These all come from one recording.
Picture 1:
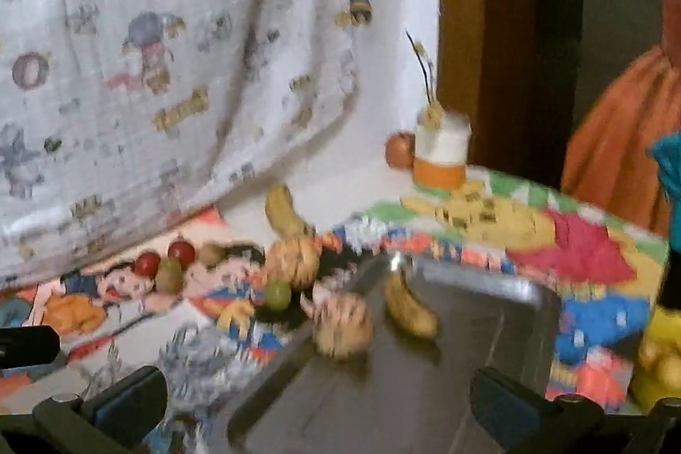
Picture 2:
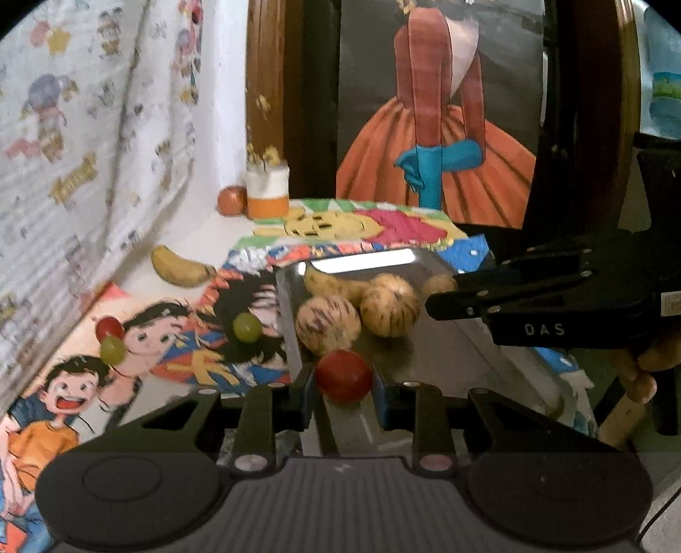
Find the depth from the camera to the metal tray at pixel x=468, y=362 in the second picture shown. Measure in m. About 0.249 meters from the camera.
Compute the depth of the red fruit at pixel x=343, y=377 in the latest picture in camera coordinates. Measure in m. About 0.147 meters from the camera.
